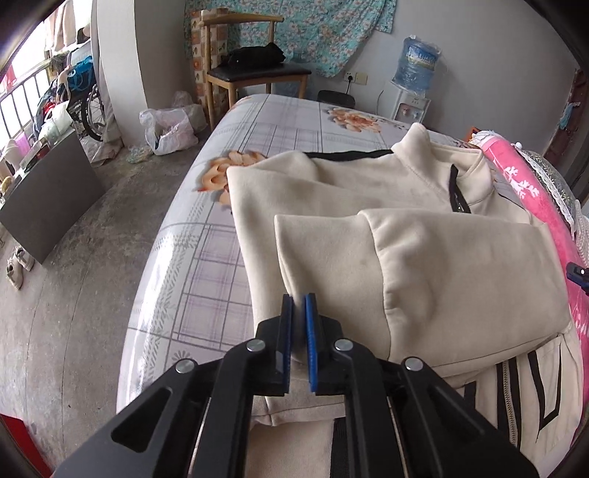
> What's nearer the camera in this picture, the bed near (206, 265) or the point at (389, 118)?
bed near (206, 265)
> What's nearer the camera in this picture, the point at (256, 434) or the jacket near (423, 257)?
point at (256, 434)
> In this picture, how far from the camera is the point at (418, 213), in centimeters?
17.4
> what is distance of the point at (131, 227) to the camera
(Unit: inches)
29.5
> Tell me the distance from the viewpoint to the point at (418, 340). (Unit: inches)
4.9
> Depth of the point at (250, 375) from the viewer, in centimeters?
6.6
